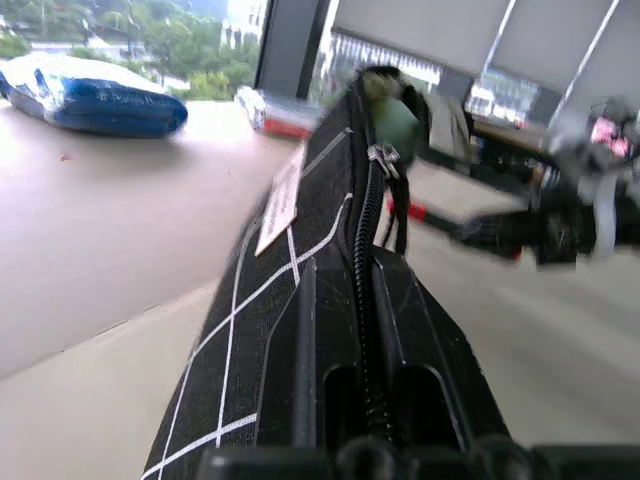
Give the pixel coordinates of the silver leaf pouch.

not in this picture

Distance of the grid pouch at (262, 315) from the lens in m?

approx. 0.121 m

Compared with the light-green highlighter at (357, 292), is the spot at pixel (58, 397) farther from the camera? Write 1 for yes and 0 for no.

light-green highlighter not visible

